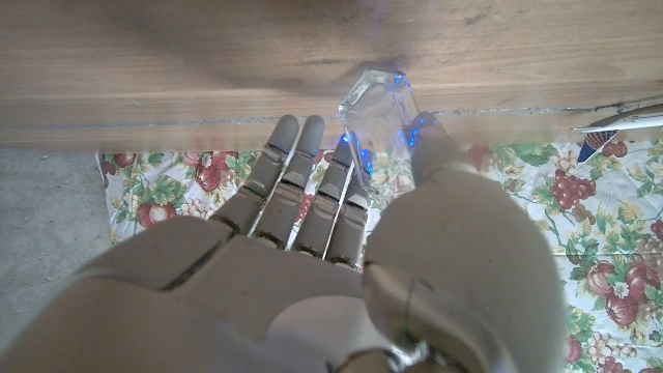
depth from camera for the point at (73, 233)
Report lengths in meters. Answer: 0.523 meters.
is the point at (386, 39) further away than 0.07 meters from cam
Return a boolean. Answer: True
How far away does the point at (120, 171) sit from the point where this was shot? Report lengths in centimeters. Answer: 55.8 centimeters.
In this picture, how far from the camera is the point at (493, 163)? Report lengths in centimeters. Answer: 49.8 centimeters.
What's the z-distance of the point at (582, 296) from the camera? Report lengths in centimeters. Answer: 48.5 centimeters.
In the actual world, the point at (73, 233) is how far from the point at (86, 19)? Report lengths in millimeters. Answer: 665 millimeters.
